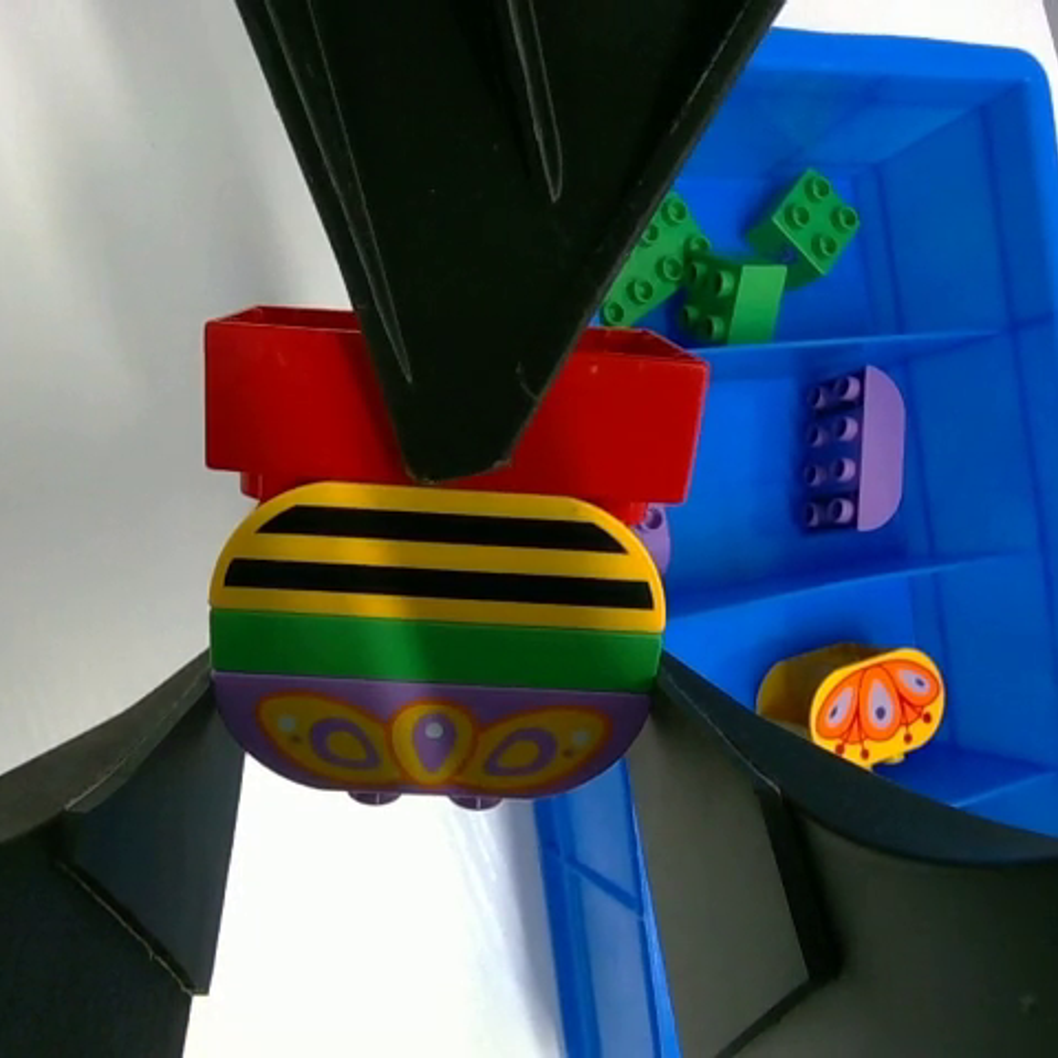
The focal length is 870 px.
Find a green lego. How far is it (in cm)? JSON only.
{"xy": [812, 225], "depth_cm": 33.3}
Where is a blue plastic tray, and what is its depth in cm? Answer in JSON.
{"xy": [953, 296], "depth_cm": 32.6}
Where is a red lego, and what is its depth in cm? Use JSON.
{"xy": [296, 417], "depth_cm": 11.1}
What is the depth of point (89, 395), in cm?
26.8
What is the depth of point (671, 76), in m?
0.082
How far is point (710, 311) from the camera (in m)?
0.315
